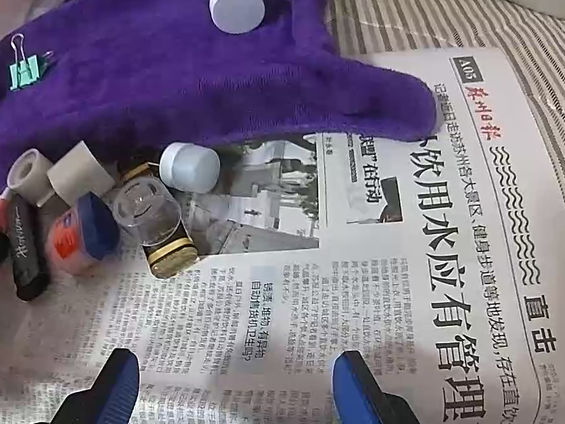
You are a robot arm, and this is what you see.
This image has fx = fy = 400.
the white cap at column 191, row 168 broader than 0.012m Answer: Yes.
Is it the white cap at column 191, row 168 or the purple cloth that's closer to the camera? Use a full sentence. Answer: Out of the white cap at column 191, row 168 and the purple cloth, closest to the camera is the white cap.
